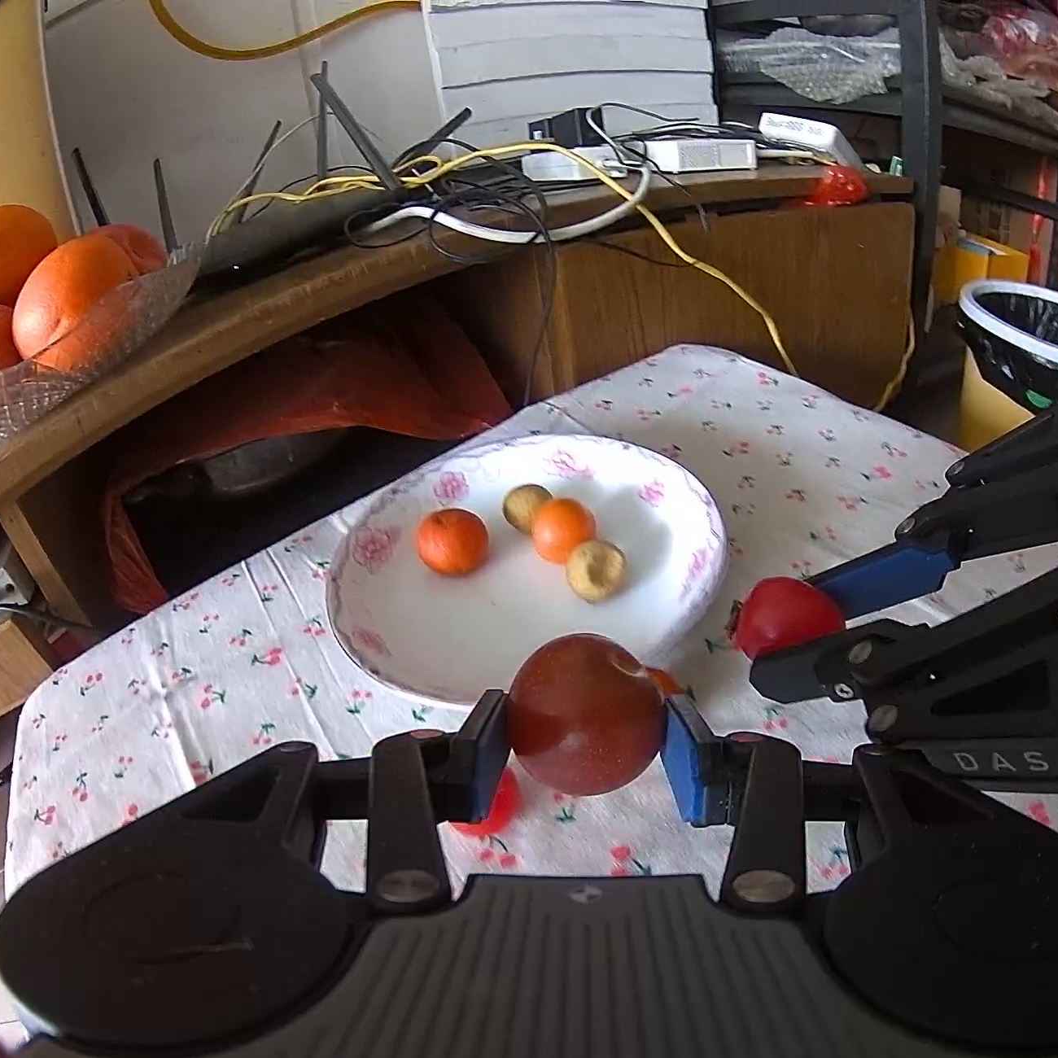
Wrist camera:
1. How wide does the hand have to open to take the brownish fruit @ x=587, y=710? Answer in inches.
1.5 inches
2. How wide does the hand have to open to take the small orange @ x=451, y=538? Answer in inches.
1.4 inches
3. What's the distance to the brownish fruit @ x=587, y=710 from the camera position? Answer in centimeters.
13.2 centimeters
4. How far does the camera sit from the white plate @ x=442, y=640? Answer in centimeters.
25.9 centimeters
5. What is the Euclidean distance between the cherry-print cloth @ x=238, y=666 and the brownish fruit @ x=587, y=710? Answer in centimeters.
21.4 centimeters
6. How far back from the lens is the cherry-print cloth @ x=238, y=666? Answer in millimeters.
260 millimeters
